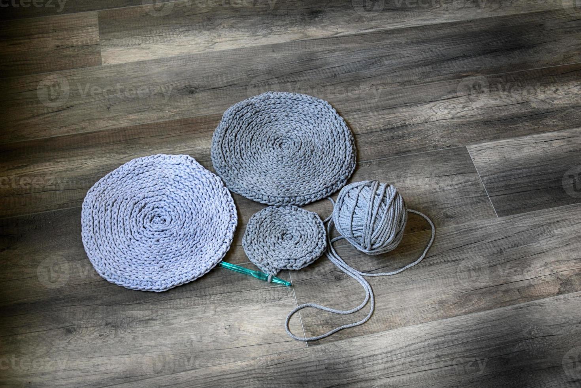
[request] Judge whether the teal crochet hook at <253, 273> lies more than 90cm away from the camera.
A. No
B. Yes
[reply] B.
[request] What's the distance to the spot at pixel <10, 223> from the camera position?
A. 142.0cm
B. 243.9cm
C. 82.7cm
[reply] A.
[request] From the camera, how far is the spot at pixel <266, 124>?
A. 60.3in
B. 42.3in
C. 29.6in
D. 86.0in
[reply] A.
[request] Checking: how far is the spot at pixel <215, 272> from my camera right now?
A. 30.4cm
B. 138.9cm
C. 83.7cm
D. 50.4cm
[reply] B.
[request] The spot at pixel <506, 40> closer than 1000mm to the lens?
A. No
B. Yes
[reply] A.
